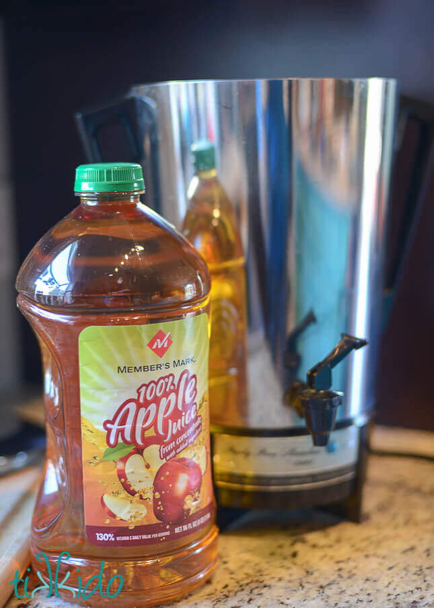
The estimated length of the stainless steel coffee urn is 13 in.
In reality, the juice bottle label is 3 in wide.
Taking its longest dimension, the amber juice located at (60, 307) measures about 11 in.
